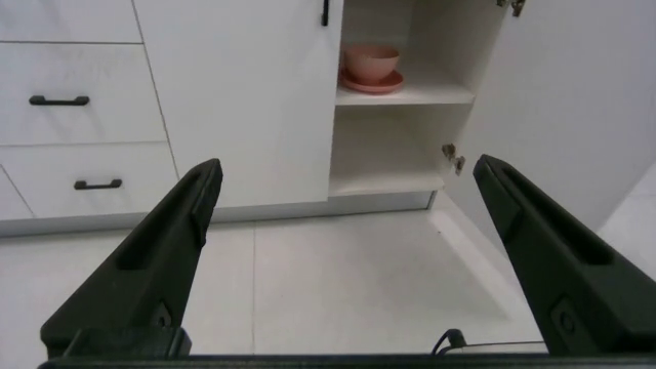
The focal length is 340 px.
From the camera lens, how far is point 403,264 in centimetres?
95.0

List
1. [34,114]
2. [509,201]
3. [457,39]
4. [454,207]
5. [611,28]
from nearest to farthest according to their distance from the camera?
[509,201], [611,28], [34,114], [457,39], [454,207]

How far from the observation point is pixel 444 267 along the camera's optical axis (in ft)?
3.13

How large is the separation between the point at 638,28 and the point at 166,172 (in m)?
0.97

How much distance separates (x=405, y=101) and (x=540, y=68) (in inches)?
11.54

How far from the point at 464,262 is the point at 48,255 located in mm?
1157

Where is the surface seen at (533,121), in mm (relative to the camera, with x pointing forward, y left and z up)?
(730, -452, 149)

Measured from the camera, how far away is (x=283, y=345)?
0.75 meters

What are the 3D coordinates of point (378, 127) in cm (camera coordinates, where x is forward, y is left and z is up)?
(124.5, -19.3, 22.9)

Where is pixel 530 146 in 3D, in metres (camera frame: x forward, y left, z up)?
(0.747, -0.456, 0.098)

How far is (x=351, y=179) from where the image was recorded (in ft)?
3.42

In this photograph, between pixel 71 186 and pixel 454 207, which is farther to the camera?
pixel 454 207

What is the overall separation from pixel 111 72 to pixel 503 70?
0.86 meters

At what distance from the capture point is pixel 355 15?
3.891 feet

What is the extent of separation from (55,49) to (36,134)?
21.3 cm

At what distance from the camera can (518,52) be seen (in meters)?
0.74

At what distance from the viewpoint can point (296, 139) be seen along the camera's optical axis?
0.85 metres

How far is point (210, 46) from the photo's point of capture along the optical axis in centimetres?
68.7

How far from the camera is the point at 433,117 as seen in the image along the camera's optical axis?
1.07m

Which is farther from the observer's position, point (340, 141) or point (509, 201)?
point (340, 141)

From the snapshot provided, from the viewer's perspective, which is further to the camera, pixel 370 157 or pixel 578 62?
pixel 370 157

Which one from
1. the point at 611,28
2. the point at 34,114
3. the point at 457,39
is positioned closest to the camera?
the point at 611,28

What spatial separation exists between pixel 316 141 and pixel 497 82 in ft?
1.52
